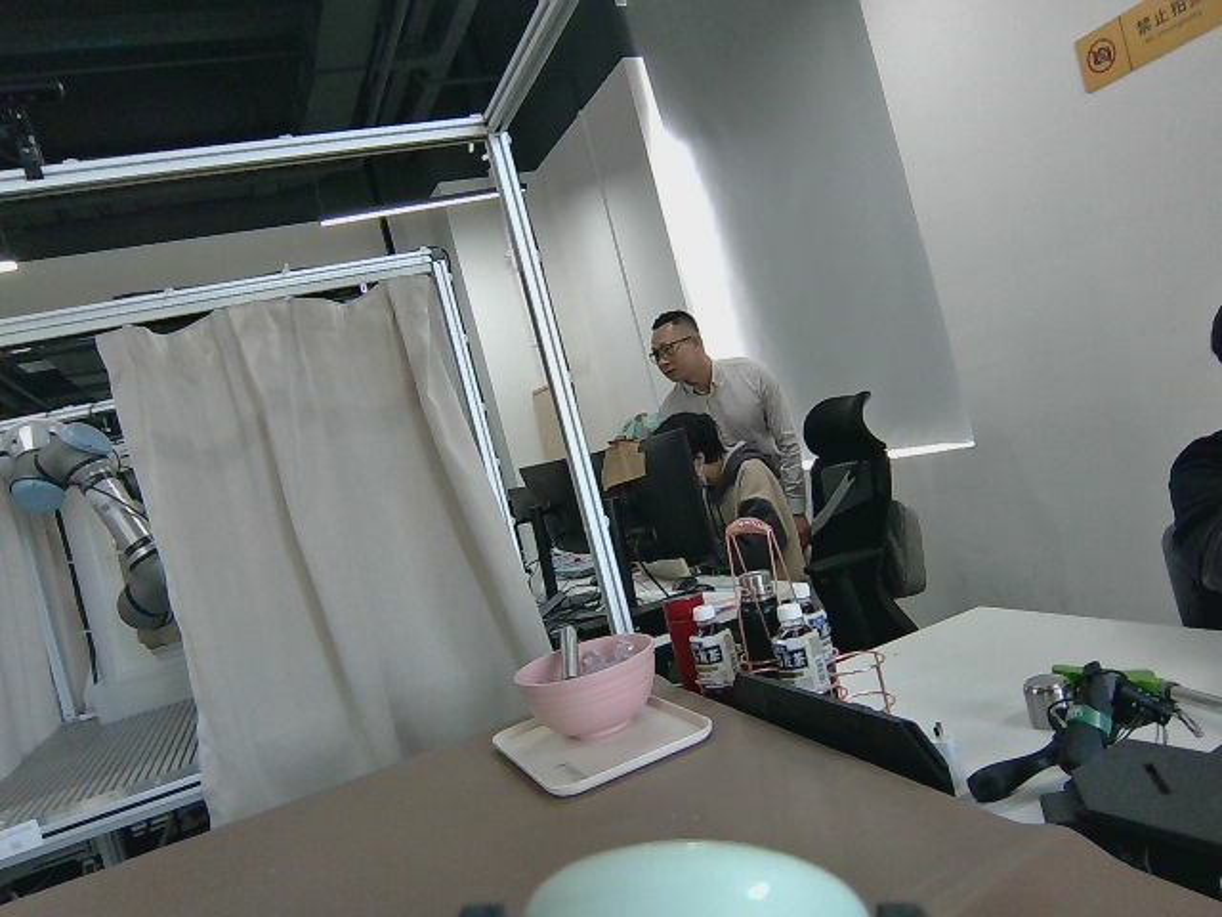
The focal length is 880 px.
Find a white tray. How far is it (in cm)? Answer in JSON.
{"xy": [566, 765], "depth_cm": 109.9}
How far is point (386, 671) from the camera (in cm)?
185.1
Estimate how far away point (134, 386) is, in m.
1.755
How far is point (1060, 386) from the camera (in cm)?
284.7
